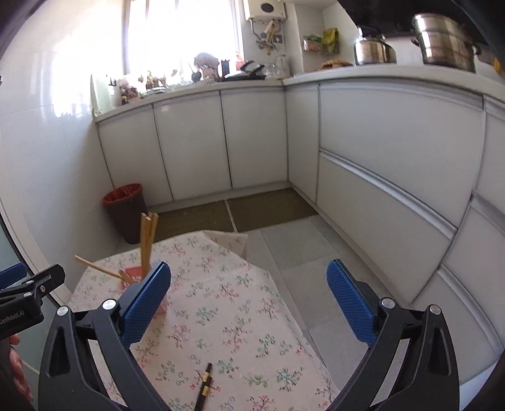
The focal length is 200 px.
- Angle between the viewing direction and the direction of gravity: 60°
